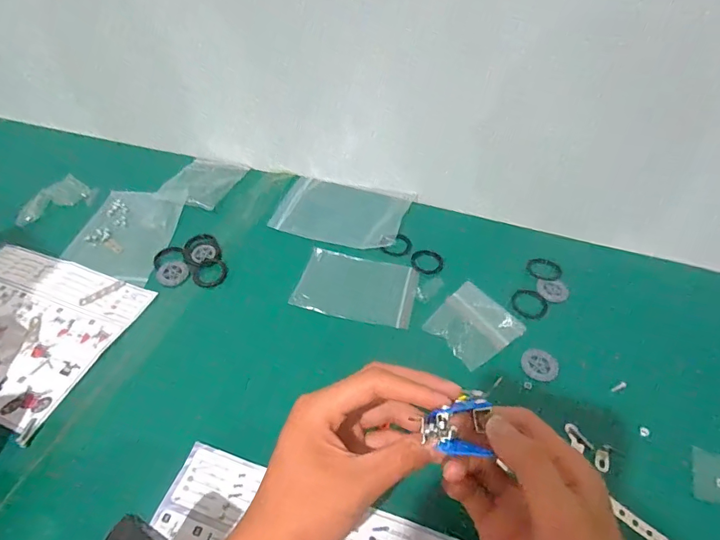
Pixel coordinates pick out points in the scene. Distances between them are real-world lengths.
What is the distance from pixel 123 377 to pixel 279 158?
35.3cm

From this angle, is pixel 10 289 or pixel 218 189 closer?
pixel 10 289

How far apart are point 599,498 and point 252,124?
0.558 m

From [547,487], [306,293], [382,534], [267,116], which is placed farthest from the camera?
[267,116]

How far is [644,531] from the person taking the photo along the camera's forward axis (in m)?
0.320

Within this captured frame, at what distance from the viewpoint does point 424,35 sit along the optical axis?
1.677 feet

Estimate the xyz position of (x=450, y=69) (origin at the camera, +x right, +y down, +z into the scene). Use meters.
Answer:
(0.111, -0.246, 0.528)

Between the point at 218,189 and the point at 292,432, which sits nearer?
the point at 292,432

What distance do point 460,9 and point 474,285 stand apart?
1.038ft

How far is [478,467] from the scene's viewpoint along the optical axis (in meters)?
0.279

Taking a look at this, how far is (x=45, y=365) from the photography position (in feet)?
1.345

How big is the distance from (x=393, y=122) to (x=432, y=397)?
39.9cm

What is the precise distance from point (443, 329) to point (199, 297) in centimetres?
26.1

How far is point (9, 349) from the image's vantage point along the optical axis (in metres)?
0.425

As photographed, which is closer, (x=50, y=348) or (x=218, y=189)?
(x=50, y=348)

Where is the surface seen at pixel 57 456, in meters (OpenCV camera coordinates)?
(-0.249, 0.153, 0.355)

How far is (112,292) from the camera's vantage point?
0.479 metres

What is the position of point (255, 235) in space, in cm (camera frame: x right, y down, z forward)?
(-12.9, -4.2, 53.1)

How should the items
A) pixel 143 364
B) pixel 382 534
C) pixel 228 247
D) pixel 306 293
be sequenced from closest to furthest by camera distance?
pixel 382 534 → pixel 143 364 → pixel 306 293 → pixel 228 247

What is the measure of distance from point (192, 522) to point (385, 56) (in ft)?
1.702

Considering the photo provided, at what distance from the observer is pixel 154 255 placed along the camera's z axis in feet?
1.701

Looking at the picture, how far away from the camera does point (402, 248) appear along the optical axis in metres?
0.517

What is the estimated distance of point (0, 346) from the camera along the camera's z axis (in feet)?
1.400
